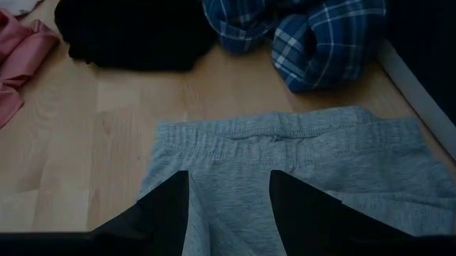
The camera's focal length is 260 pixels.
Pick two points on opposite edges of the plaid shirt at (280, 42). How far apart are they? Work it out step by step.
True span ≈ 12.9 cm
Endpoints: (221, 42), (378, 42)
Apparent span = 378 - 221 = 157 px
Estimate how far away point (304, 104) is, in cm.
21.8
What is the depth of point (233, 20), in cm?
23.7
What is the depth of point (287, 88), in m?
0.23
